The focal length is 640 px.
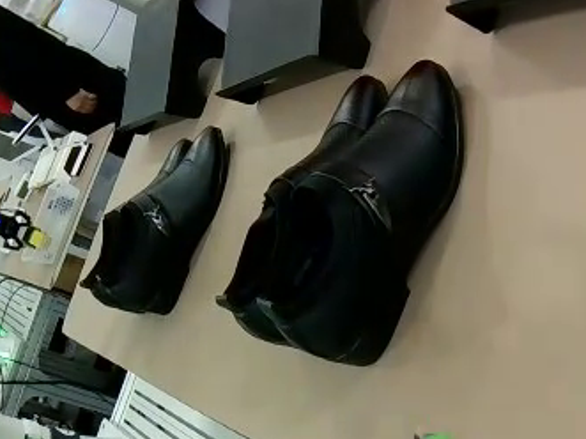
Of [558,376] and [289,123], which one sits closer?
[558,376]

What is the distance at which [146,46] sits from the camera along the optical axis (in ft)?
3.63

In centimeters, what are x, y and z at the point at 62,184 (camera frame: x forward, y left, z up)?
(207.6, 77.7, 12.7)

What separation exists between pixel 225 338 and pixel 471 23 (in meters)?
0.41

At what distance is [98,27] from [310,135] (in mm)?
3827

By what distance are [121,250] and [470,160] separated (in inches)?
19.67

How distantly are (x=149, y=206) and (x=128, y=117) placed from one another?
36.2 centimetres

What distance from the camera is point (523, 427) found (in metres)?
0.37

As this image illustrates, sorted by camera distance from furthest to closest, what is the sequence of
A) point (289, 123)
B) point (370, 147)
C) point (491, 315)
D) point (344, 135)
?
point (289, 123) → point (344, 135) → point (370, 147) → point (491, 315)

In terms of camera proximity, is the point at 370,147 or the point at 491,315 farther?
the point at 370,147

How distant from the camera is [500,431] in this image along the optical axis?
1.252ft

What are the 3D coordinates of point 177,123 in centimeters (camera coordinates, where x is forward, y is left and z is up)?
(108.6, 19.6, 16.9)

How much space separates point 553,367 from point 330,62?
1.380 feet

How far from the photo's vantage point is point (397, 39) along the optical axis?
0.66m

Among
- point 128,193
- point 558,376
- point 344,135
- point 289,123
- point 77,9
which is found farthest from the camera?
point 77,9

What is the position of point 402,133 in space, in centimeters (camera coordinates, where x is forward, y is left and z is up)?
(51.0, -8.9, 7.0)

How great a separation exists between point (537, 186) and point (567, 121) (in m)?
0.06

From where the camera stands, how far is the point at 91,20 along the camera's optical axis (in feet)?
13.34

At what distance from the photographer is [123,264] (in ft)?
2.67

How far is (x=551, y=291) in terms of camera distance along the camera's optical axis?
0.40 meters

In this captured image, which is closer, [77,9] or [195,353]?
[195,353]

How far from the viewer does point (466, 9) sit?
1.624ft

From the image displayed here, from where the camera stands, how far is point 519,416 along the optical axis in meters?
0.38
